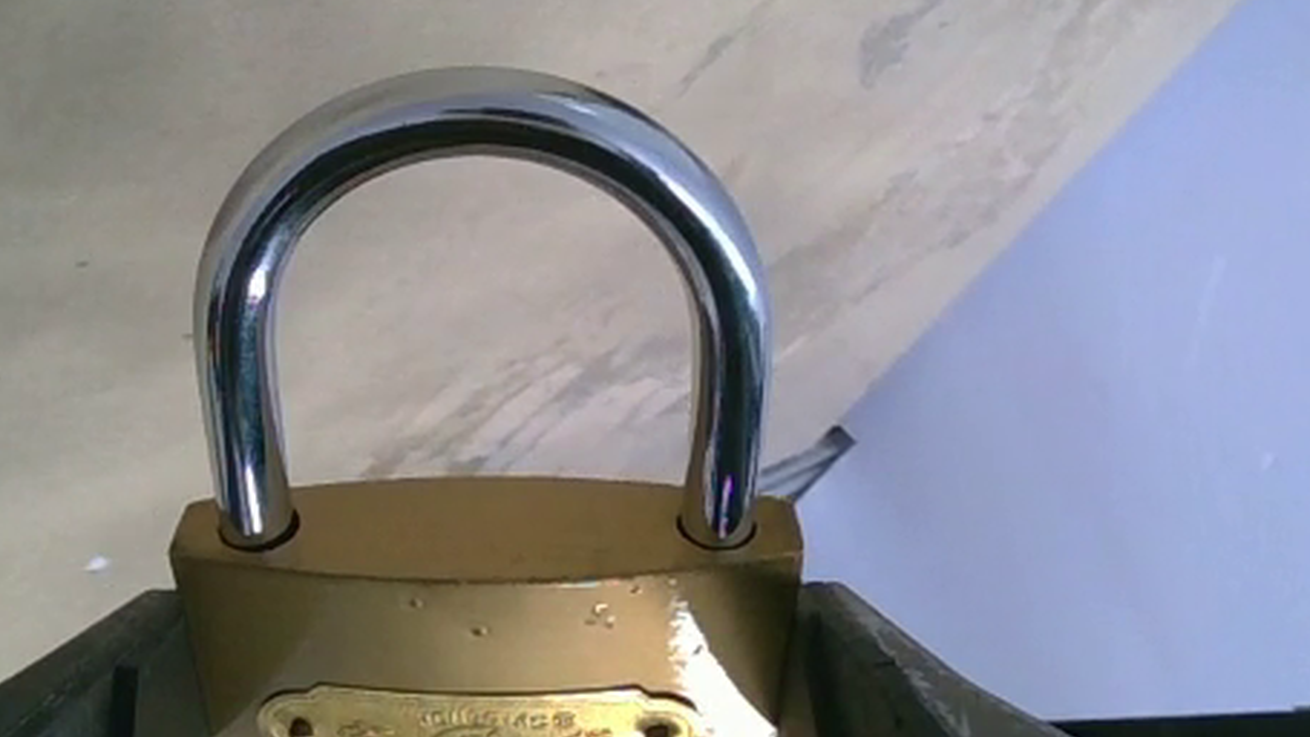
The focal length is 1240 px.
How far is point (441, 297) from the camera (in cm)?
26.3
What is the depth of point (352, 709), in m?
0.132
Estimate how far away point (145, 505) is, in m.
0.245
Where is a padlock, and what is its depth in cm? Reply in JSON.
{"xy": [493, 640], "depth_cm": 12.7}
